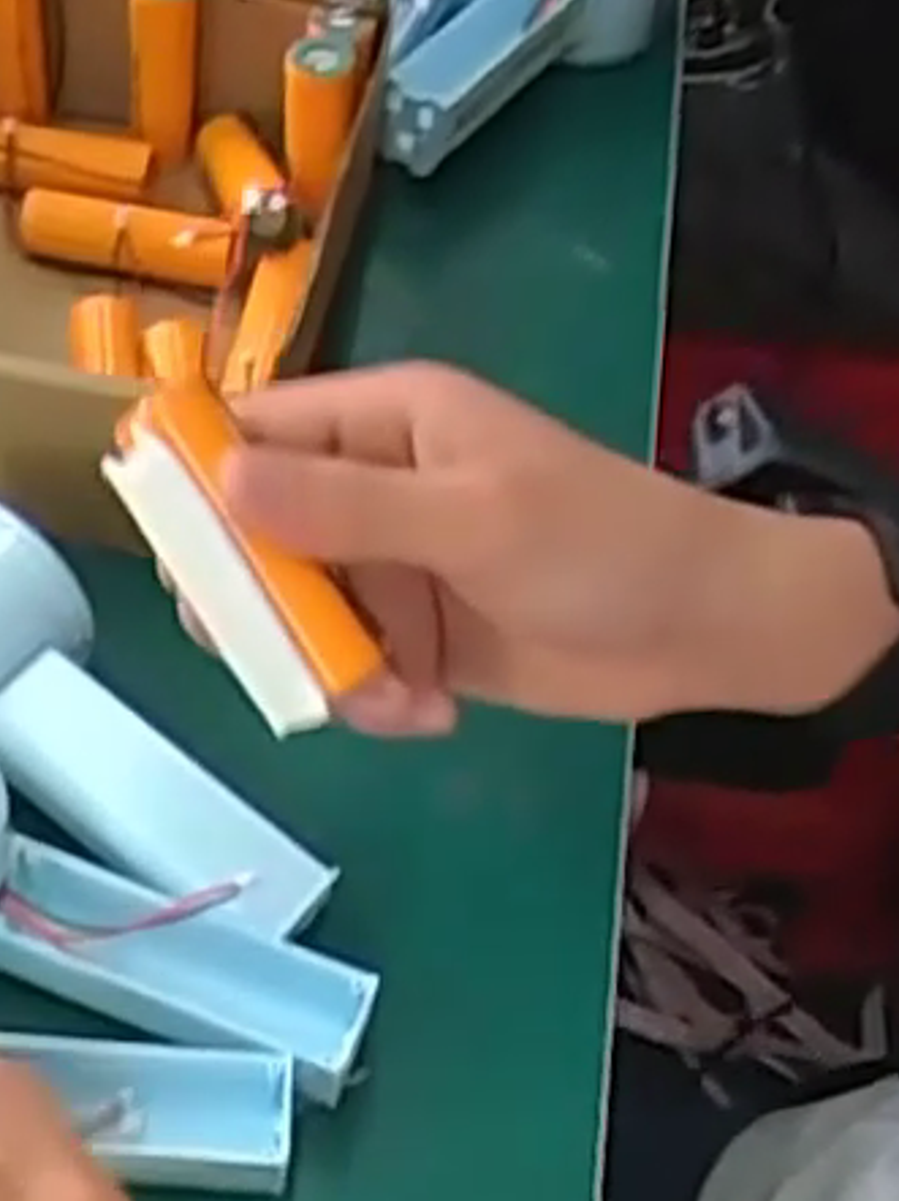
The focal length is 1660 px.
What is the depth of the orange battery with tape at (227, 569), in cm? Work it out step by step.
Opposite edges: (131, 406), (338, 719)
Actual span ~ 7.6 cm
Span in the image = sqrt((338 - 131)**2 + (719 - 406)**2) = 375 px
Distance = focal length * actual span / span in the image = 1660 * 7.6 / 375 = 33.6 cm
